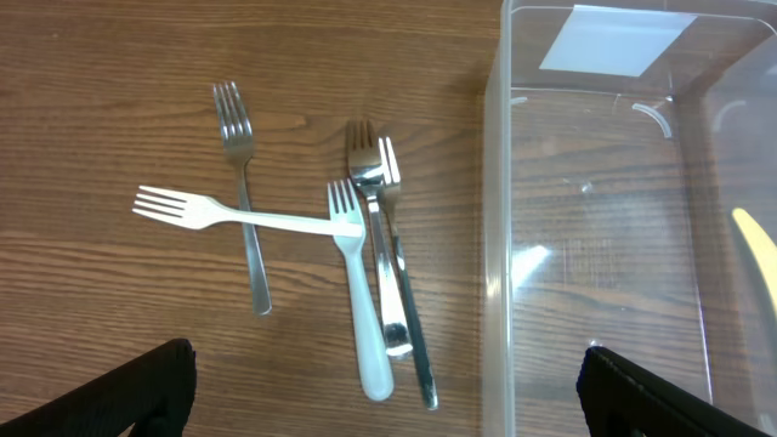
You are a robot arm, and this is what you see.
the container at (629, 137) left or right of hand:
right
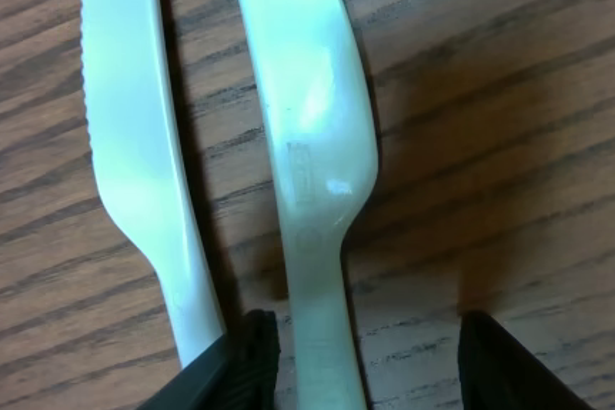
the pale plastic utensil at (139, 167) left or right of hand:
left
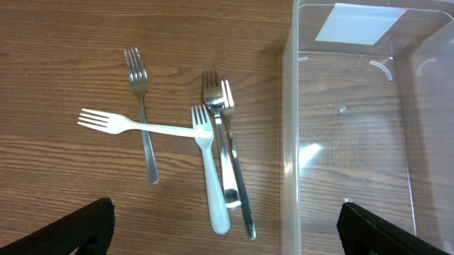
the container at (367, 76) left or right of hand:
right
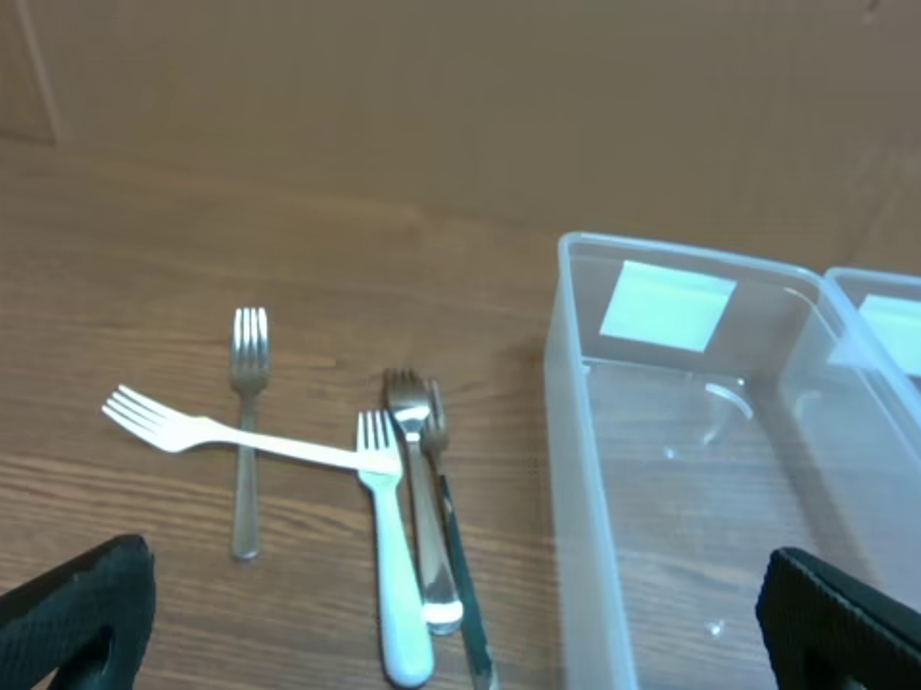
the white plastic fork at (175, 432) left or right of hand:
left
